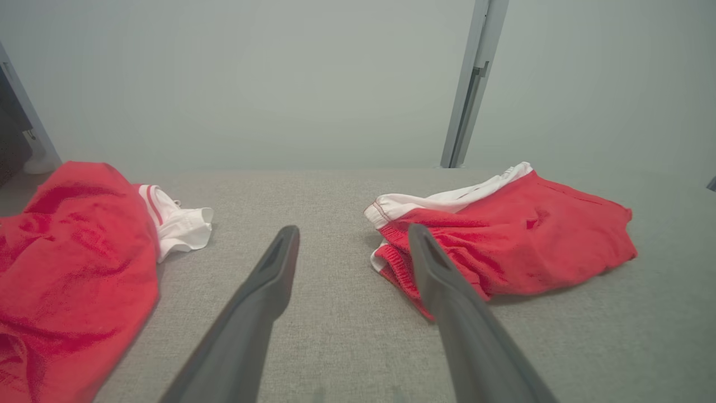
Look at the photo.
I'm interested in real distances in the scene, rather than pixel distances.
The distance of point <243, 55> from point <535, 139> is about 75 cm.
Point <106, 301> lies at a distance from point <530, 29> of about 83 cm.
The z-distance from the camera to point <639, 197> is 39 cm.
The distance separating point <154, 37> and point <639, 197> is roughly 88 cm.
